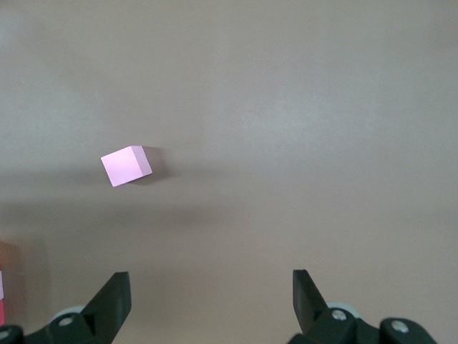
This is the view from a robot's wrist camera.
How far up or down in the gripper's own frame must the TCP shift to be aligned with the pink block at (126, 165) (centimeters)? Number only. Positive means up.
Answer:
3.5
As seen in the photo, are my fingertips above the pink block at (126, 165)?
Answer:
no
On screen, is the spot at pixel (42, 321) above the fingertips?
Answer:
no
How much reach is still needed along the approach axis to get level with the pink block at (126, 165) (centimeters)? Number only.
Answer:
34.7
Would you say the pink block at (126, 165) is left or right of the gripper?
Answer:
left
